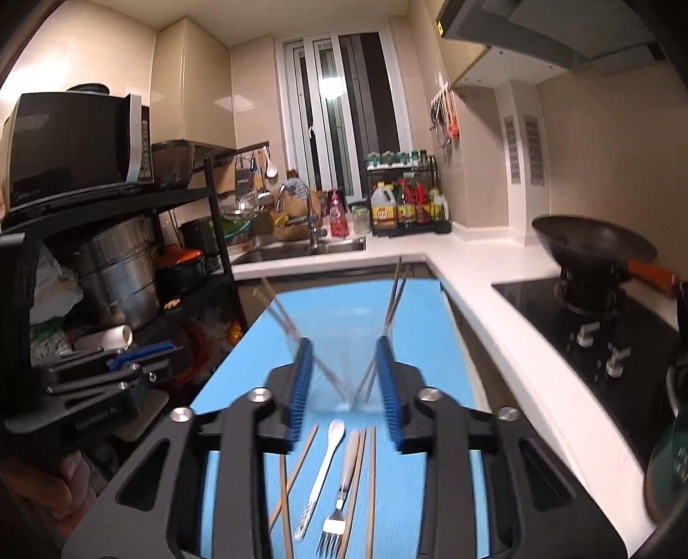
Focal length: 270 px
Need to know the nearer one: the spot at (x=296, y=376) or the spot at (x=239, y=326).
the spot at (x=296, y=376)
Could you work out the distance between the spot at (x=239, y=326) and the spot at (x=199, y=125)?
40.2 inches
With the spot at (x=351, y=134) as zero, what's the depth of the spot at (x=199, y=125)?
-18.0 inches
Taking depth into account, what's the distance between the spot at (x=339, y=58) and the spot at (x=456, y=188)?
46.4 inches
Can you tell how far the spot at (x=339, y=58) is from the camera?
49.8 inches
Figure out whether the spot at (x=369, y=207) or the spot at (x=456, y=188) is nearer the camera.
the spot at (x=456, y=188)
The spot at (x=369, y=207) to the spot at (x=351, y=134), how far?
19.8 inches
